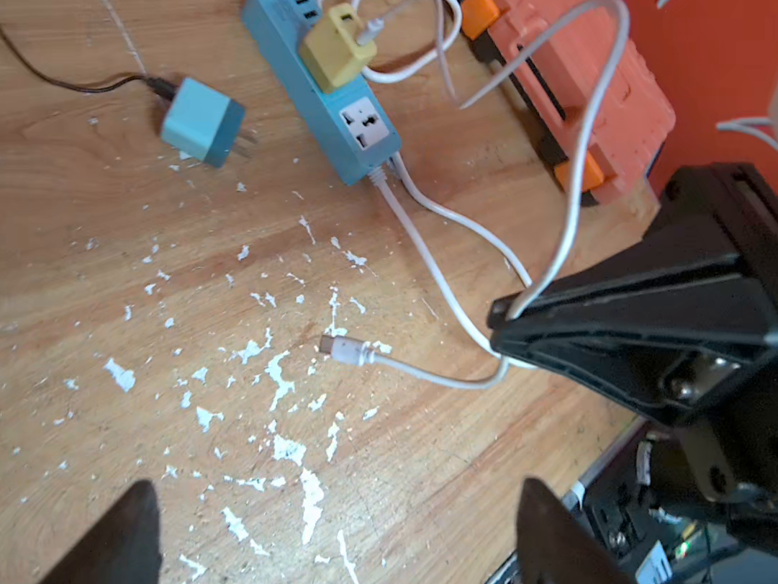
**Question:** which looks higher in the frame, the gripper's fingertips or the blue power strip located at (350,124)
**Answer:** The blue power strip located at (350,124) is higher in the frame.

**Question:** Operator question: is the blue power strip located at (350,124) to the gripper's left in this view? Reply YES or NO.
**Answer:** NO

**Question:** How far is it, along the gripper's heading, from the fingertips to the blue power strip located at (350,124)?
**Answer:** 304 millimeters more.

